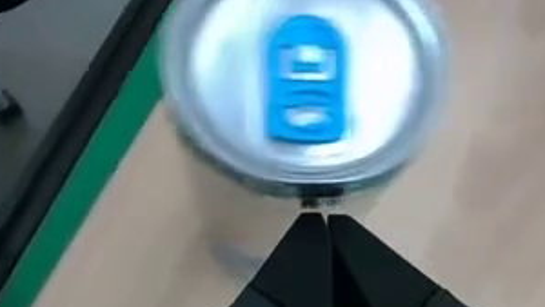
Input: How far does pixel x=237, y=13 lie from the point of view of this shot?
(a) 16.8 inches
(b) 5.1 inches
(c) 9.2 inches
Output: b
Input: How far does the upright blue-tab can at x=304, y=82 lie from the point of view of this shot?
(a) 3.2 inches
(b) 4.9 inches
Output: b
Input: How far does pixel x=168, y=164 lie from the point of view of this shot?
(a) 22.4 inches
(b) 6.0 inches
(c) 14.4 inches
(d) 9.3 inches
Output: d
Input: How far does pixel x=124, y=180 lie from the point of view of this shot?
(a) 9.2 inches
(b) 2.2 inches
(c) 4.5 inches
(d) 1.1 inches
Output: a
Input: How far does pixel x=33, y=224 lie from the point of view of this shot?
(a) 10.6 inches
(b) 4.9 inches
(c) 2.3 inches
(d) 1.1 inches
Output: a
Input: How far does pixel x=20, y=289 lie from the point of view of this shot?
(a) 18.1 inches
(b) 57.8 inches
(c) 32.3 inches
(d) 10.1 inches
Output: d
